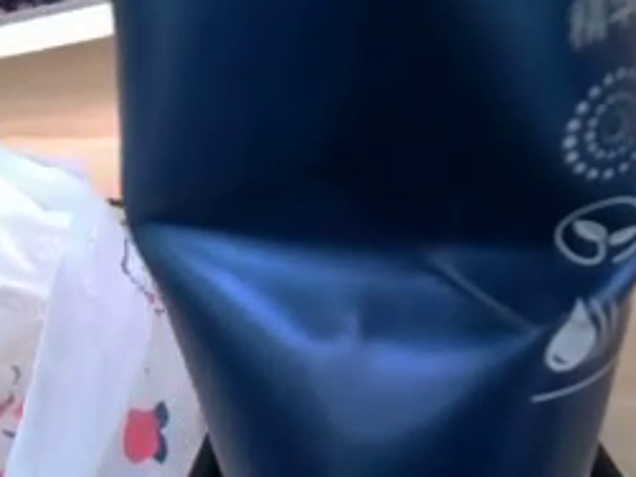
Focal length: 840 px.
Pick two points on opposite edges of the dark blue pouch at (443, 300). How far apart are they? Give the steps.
Real span: about 3.0 cm
Edges: (169, 311), (627, 294)
Span in pixels = sqrt((627 - 169)^2 + (311 - 294)^2) = 458 px
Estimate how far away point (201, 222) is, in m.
0.051
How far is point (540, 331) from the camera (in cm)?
5.0
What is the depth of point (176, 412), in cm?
34.6
